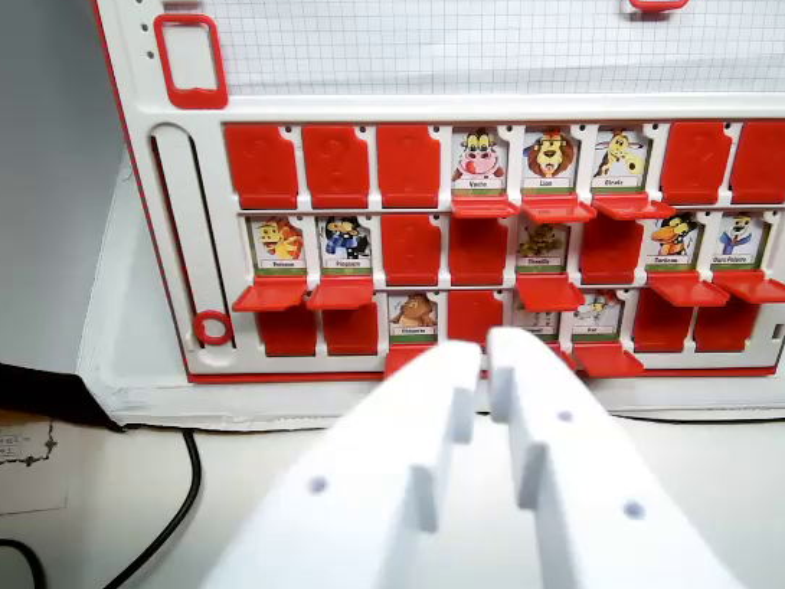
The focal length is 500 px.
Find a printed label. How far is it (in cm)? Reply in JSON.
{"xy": [275, 239], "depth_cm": 24.4}
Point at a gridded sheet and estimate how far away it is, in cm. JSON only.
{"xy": [304, 30], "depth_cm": 20.1}
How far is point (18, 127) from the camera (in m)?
0.234
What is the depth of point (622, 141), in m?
0.228
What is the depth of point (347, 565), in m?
0.052
